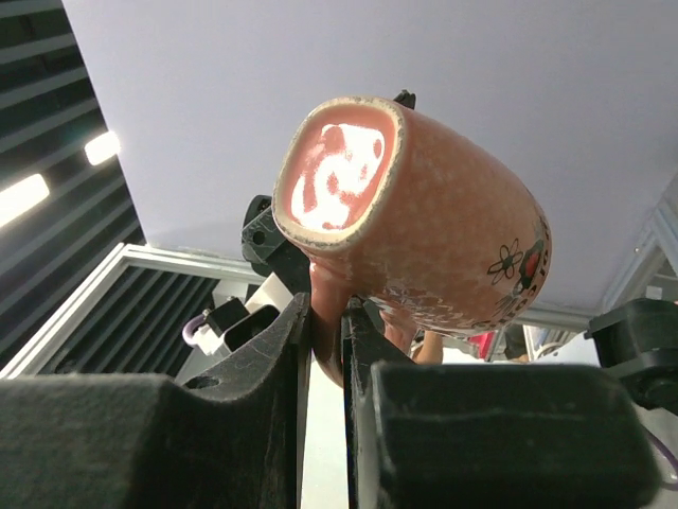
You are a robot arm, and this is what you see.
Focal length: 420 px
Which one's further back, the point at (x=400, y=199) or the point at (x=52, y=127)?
The point at (x=52, y=127)

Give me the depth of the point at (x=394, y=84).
55.0 cm

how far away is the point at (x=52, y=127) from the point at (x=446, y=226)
249.1 cm

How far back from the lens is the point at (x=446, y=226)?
10.1 cm

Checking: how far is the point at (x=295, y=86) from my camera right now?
57.9 cm

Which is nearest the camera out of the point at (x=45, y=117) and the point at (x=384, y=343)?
The point at (x=384, y=343)

